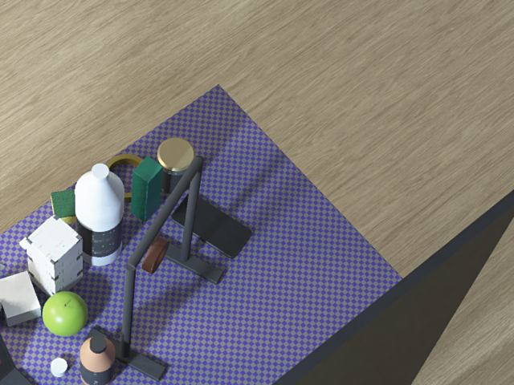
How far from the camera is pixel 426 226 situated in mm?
3724

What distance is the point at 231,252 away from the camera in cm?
277.4

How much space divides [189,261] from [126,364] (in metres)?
0.24

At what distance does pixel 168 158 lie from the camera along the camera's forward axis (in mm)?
2737

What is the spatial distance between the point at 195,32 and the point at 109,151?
0.44 m

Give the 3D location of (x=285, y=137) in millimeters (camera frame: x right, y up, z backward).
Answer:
(76, 147, -3799)

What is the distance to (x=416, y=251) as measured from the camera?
3.69 metres

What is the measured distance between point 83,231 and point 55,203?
14.8 cm

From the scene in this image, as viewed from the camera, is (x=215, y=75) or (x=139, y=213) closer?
(x=139, y=213)

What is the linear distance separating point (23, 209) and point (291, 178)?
3.302 feet

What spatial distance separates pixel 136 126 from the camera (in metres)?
3.77

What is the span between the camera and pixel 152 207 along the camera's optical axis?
9.080 ft

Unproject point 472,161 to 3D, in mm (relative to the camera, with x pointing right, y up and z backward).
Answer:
(579, 83, -3826)

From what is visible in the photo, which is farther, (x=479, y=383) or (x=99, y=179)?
(x=479, y=383)

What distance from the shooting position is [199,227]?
9.156 ft

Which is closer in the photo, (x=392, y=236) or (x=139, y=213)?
(x=139, y=213)

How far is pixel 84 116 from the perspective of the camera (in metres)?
3.76

